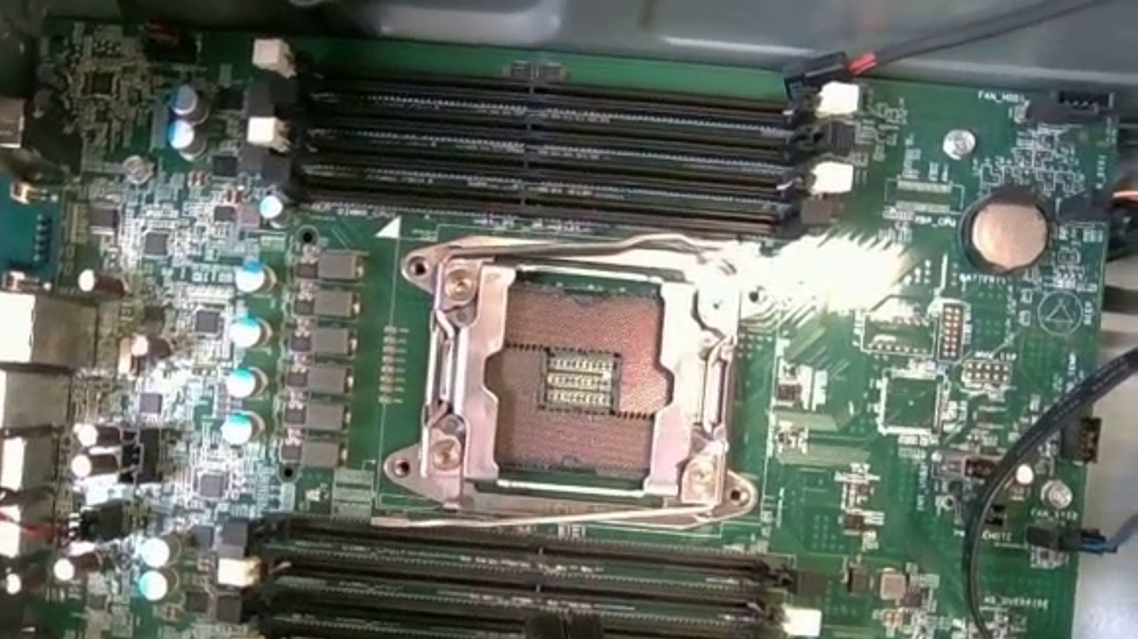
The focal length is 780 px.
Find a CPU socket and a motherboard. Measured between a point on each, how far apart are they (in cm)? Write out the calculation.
CPU socket: at (580, 368), depth: about 21.3 cm
Motherboard: at (480, 339), depth: about 20.7 cm
Offset in the image plane: about 2.8 cm
Depth offset = 21.3 - 20.7 = 0.6 cm
Straight-line distance = sqrt(offset in the image plane^2 + depth offset^2) = sqrt(2.8^2 + 0.6^2) = 2.9 cm
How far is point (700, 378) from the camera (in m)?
0.210
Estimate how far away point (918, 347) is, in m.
0.211
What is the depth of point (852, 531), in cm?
21.3
